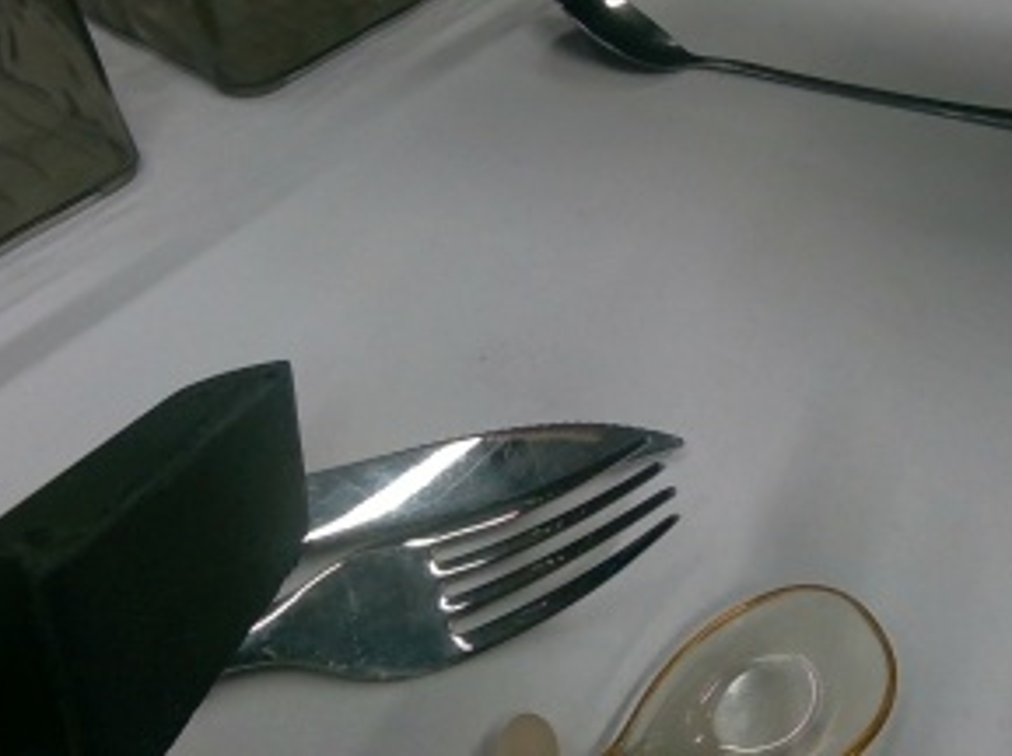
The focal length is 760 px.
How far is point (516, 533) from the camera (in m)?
0.136
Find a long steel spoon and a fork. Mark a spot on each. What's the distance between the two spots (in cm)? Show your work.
Long steel spoon: at (625, 29), depth ≈ 23.1 cm
Fork: at (372, 624), depth ≈ 12.2 cm
Gap across the image ≈ 14.7 cm
Depth gap = 23.1 - 12.2 = 10.9 cm
Straight-line distance = sqrt(gap across the image^2 + depth gap^2) = sqrt(14.7^2 + 10.9^2) = 18.3 cm
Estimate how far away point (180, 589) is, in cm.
6.7
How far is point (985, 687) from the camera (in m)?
0.130
